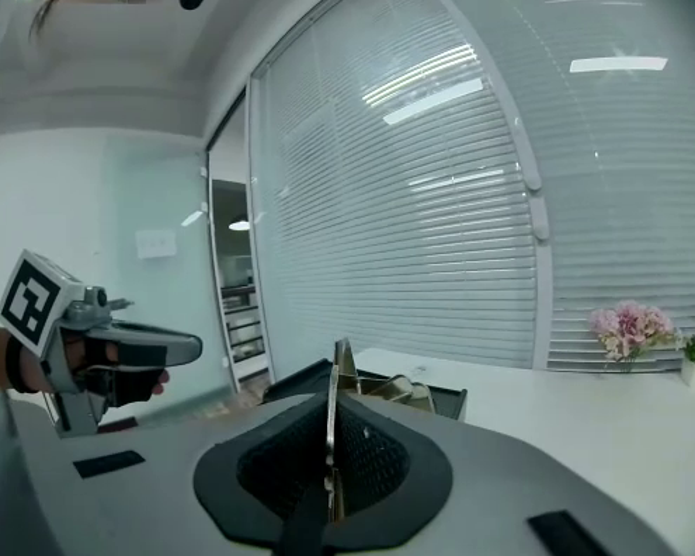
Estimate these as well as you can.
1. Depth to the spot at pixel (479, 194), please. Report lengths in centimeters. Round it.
43 cm
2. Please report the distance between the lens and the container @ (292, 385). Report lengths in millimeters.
298 mm
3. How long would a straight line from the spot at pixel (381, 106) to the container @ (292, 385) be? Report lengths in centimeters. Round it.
76 cm
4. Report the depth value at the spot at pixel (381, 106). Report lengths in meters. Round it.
0.55 m
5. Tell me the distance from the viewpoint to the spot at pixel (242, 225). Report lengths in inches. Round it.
91 in
